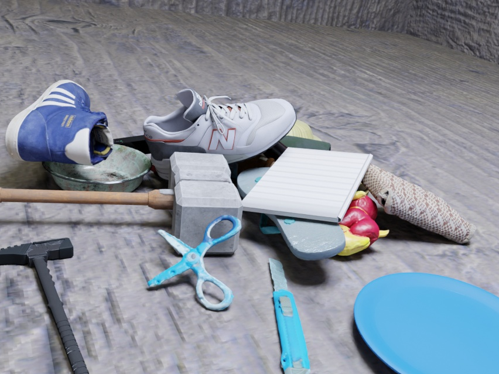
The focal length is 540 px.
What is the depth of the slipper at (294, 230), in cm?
76.6
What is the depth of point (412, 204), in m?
0.832
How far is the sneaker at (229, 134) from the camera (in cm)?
80.5
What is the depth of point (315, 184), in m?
0.786
